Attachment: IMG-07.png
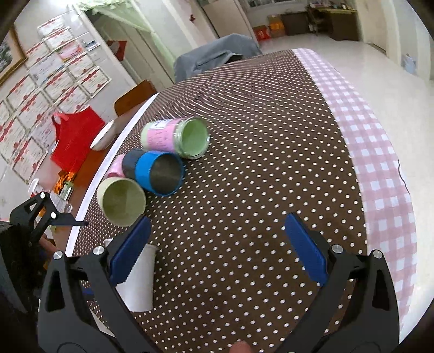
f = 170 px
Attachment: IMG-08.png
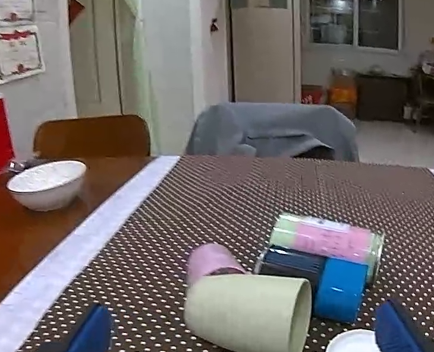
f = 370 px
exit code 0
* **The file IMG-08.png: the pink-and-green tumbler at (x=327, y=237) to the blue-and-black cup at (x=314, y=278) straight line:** 7.7 centimetres
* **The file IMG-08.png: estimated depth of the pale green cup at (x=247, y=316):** 28.5 centimetres
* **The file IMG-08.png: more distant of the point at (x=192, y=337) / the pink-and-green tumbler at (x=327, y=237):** the pink-and-green tumbler at (x=327, y=237)
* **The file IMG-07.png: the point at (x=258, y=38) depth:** 328.3 centimetres
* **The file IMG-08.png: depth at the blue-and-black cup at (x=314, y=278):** 33.6 centimetres
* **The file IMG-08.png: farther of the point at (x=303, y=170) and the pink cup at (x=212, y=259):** the point at (x=303, y=170)
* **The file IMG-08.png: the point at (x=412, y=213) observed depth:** 57.4 centimetres
